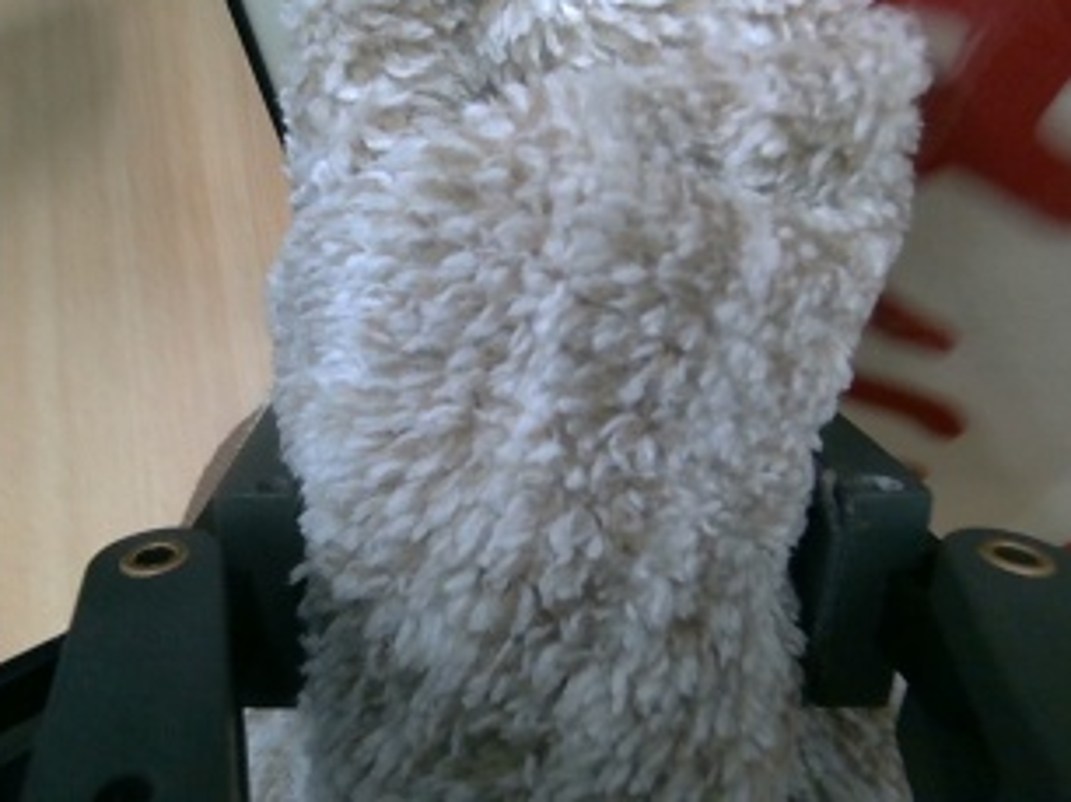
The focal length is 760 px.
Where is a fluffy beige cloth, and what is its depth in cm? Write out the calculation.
Position in the image: (575, 351)
Opposite edges: (273, 375), (843, 389)
Apparent span = sqrt((843 - 273)**2 + (389 - 375)**2) = 570 px
Actual span ~ 5.5 cm
Depth = focal length * actual span / apparent span = 760 * 5.5 / 570 = 7.3 cm
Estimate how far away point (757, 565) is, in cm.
7.1
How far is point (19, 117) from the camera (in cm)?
24.9
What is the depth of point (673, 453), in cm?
6.9
